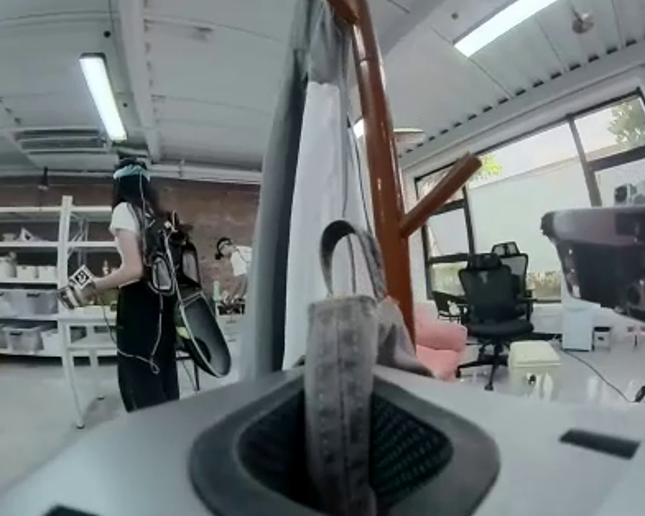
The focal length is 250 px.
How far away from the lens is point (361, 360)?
82 mm

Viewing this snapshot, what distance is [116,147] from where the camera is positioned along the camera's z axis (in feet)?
8.780

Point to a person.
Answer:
(140, 285)

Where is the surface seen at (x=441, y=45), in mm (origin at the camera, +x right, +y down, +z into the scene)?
(1085, -1982, 1705)

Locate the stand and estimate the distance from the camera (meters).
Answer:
(377, 175), 0.231 meters

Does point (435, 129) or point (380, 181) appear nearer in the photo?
point (380, 181)

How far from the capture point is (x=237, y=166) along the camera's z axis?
12.512 ft

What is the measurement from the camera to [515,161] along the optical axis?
2.856m

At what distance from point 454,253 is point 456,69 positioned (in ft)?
9.107

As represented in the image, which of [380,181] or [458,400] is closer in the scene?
[458,400]

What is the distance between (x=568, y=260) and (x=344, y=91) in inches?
11.57

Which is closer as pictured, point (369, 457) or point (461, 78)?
point (369, 457)

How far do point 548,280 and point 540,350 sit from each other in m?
2.106

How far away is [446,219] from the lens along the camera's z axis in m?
3.952

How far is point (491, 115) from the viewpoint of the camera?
265.4 centimetres

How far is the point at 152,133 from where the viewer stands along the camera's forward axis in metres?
2.653

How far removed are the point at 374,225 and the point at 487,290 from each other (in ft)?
8.405

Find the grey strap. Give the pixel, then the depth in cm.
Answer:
(341, 372), 8.2 cm

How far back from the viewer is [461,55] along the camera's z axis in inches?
70.62

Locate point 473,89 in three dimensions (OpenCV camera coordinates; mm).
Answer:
(1784, -2021, 2306)
